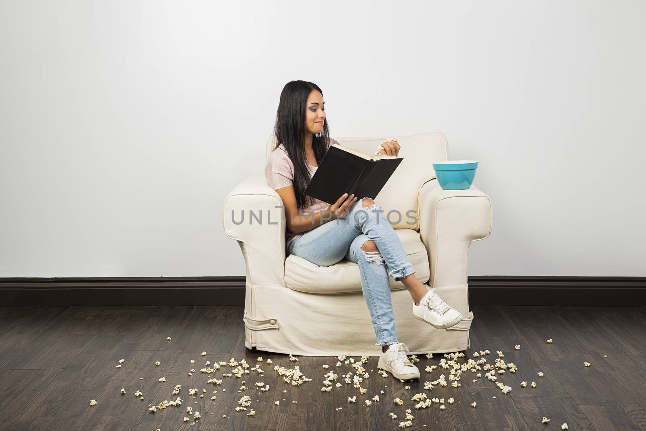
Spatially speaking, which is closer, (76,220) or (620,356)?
(620,356)

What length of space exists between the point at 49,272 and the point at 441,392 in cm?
213

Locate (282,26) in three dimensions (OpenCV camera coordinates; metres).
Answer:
(-0.20, -0.92, 2.72)

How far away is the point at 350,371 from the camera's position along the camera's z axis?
2.08 m

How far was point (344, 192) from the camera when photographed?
209 cm

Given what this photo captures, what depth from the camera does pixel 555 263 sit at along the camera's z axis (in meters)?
2.88

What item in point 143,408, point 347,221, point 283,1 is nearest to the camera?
point 143,408

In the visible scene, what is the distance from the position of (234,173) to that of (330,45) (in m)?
0.79

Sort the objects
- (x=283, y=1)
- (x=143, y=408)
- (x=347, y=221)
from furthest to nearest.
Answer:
(x=283, y=1)
(x=347, y=221)
(x=143, y=408)

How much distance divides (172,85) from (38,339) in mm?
1325

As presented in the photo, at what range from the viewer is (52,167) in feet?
9.32

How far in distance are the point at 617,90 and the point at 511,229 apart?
0.84m

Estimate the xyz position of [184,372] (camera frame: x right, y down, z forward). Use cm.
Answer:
(-51, 58, 207)

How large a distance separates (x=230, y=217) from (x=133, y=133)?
996mm

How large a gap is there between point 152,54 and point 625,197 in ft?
8.10

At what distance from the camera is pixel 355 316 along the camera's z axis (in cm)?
218

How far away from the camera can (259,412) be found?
1.78m

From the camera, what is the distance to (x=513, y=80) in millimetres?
2746

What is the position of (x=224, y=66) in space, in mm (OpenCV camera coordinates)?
(-486, -736, 2752)

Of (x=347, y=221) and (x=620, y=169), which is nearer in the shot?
(x=347, y=221)

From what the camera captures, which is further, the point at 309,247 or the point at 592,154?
the point at 592,154

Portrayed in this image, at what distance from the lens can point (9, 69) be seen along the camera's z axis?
2.77 meters

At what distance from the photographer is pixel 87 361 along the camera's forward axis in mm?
2172
